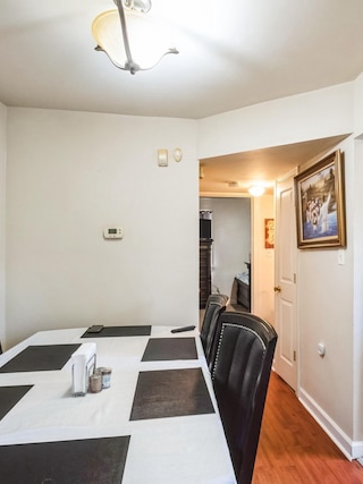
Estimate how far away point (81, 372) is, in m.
1.204
